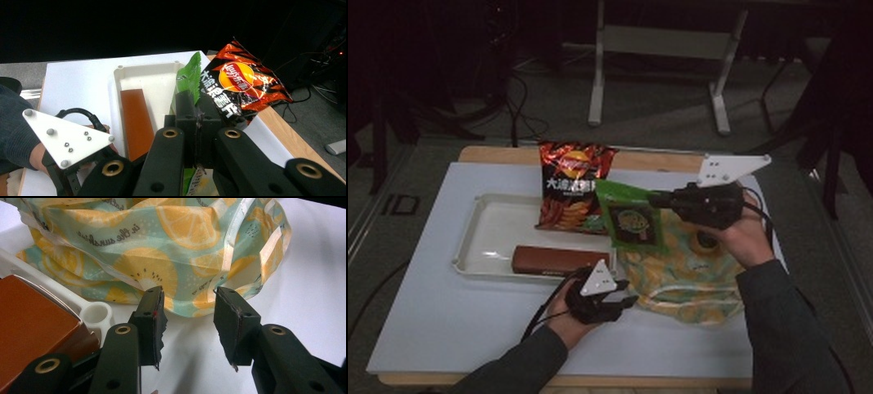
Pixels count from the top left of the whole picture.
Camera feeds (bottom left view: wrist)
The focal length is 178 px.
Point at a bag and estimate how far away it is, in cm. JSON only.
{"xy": [163, 243], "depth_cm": 10.2}
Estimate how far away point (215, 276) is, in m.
0.113
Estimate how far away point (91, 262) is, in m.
0.106
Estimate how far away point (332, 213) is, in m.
0.282
